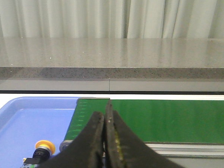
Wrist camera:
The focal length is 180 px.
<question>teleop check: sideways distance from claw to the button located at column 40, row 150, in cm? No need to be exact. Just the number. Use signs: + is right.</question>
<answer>-11</answer>
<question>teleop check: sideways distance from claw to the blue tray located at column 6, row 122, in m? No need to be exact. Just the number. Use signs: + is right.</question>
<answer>-0.23</answer>
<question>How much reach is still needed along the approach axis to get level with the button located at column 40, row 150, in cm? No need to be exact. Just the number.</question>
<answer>17</answer>
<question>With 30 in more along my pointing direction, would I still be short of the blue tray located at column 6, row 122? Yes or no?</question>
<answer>no</answer>
